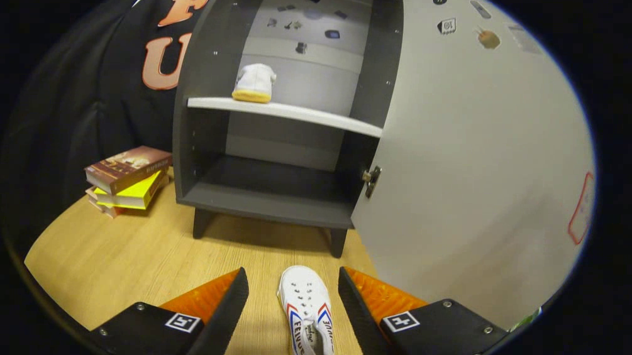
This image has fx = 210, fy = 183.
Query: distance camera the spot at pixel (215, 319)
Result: 2.6 inches
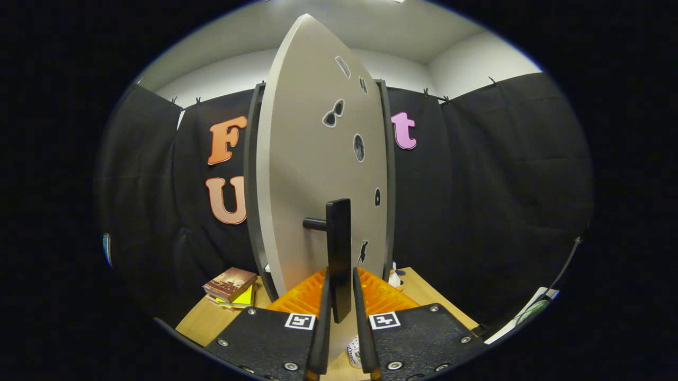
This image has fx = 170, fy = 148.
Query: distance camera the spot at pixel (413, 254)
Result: 39.5 inches
